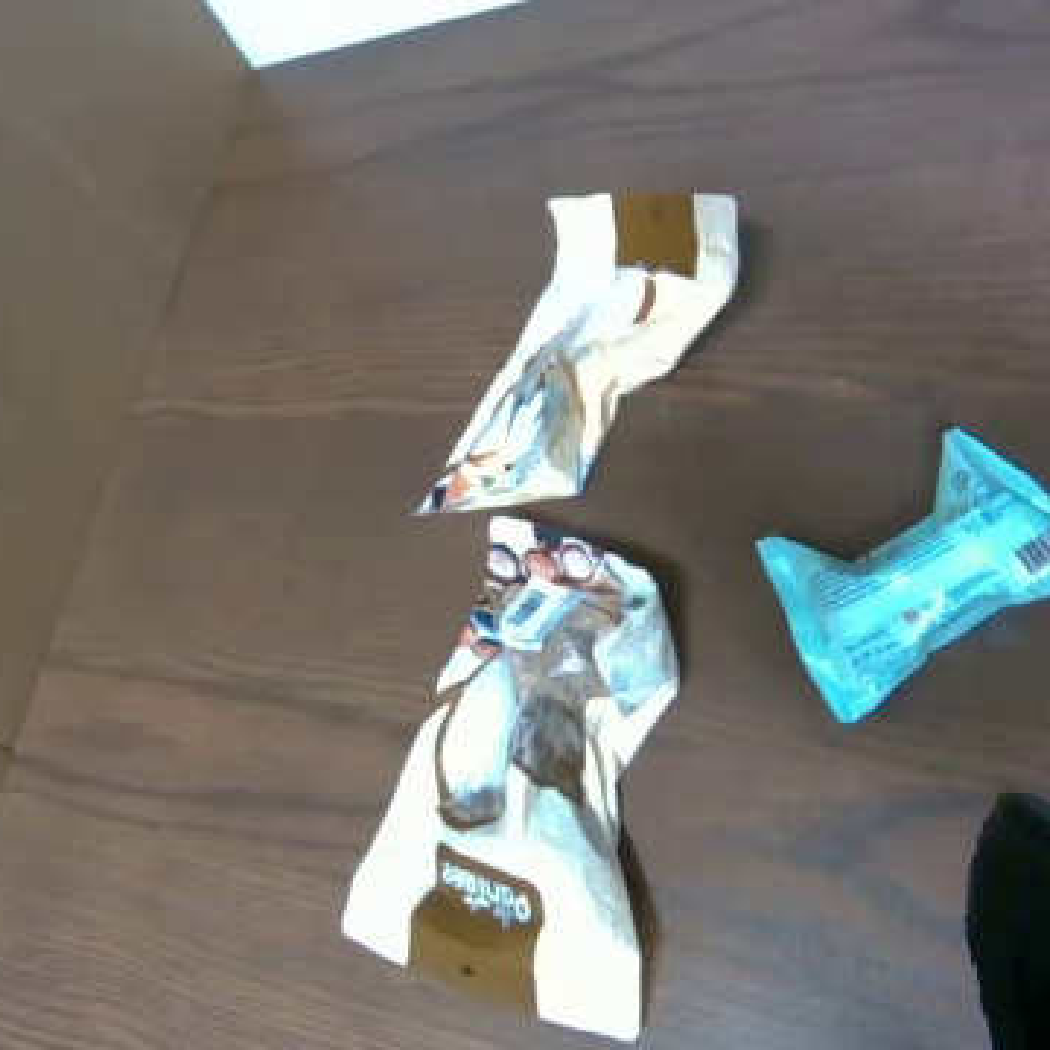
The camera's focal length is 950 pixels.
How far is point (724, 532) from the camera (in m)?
0.47
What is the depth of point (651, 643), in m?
0.42
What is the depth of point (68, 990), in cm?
53.4
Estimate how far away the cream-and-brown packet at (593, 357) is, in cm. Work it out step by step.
Actual size ≈ 17.7 cm
Edge pixels: (534, 497), (663, 194)
Apparent size = √((663 - 534)² + (497 - 194)²) = 329 px
Distance from the camera = focal length × actual size / apparent size = 950 × 17.7 / 329 = 51.1 cm
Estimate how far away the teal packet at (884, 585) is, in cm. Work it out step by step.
Actual size ≈ 11.3 cm
Edge pixels: (795, 634), (1048, 496)
Apparent size = √((1048 - 795)² + (634 - 496)²) = 288 px
Distance from the camera = focal length × actual size / apparent size = 950 × 11.3 / 288 = 37.3 cm
